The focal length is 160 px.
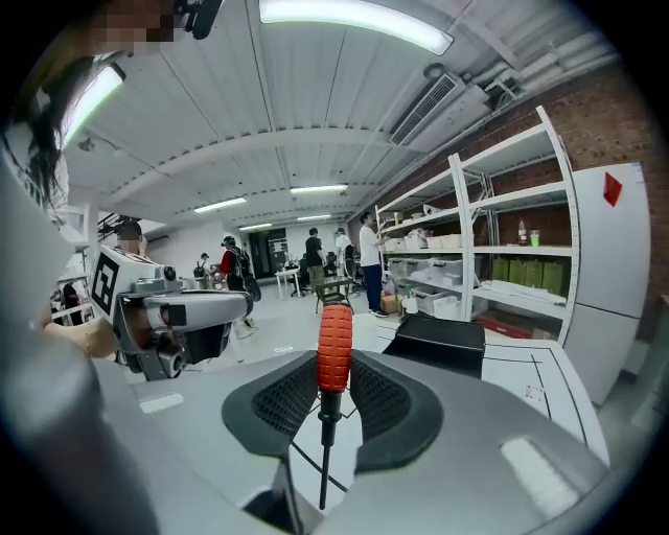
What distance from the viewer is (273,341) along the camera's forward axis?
2.127 meters

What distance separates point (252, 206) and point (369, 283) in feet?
13.722

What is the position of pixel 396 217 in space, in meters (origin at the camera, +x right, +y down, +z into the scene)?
(1.147, -0.969, 2.678)

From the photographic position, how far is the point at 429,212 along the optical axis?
6.579 ft

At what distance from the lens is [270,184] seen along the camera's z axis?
3317 mm

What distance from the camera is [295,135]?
5.878 ft

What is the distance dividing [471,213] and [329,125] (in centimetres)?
218.6

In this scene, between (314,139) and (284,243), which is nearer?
(314,139)

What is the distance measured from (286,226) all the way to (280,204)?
79.6cm

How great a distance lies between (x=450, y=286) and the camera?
157.0 cm

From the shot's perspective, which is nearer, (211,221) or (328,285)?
(328,285)

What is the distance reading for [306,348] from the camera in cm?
192.7

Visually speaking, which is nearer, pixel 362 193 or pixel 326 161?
pixel 326 161

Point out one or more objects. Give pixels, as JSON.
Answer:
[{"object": "screwdriver", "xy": [335, 351]}]

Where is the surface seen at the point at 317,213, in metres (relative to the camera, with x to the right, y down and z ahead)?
(-0.573, -2.000, 5.290)

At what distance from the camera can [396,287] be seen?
112.02 inches

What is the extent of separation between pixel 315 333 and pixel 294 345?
38.1 centimetres

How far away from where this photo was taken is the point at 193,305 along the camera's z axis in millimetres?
108
